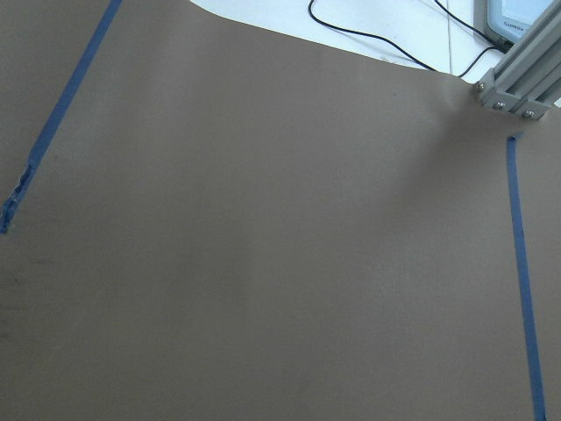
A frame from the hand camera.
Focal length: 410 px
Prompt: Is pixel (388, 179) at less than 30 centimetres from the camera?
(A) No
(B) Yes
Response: (A) No

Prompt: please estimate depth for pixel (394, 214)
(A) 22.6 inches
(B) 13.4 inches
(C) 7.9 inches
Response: (B) 13.4 inches

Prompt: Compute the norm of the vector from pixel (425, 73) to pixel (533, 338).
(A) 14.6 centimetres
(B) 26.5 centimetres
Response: (B) 26.5 centimetres

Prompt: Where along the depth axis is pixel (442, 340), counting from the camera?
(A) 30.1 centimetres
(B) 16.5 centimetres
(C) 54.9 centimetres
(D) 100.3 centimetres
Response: (A) 30.1 centimetres

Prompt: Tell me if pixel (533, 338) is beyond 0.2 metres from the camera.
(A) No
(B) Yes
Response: (B) Yes

